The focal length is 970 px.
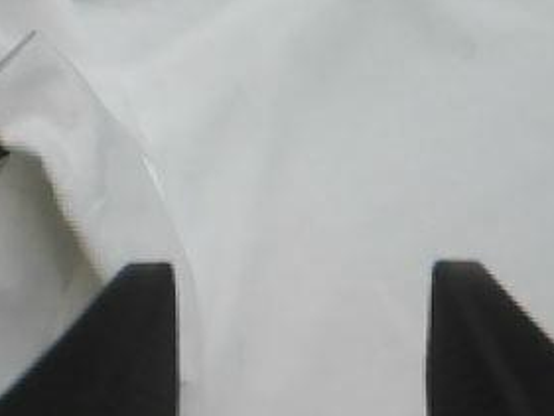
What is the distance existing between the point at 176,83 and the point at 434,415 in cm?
31.1

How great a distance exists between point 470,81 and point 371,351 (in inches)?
4.95

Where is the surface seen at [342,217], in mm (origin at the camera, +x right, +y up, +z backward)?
(27, -4, -411)

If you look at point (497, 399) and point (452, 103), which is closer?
point (497, 399)

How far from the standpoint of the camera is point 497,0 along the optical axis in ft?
1.438

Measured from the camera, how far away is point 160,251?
1.204 ft

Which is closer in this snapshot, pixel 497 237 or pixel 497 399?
pixel 497 399

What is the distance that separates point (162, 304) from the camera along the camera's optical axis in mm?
108

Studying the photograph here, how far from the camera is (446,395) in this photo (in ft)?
0.362

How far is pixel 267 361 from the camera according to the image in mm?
397

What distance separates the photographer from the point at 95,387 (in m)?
0.090

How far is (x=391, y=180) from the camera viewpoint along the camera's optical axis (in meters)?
0.417

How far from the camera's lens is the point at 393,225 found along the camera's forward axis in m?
0.413

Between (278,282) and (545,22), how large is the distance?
17.1cm

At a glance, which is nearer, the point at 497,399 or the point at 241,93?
the point at 497,399

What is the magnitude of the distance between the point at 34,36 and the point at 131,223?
0.075 m

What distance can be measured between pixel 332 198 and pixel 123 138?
0.096 metres

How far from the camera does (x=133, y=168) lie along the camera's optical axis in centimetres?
36.8

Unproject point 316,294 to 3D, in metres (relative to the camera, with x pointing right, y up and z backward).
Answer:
(0.016, -0.035, -0.404)

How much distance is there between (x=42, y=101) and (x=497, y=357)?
271 millimetres

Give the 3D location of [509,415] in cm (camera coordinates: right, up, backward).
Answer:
(2.0, -1.7, -8.6)
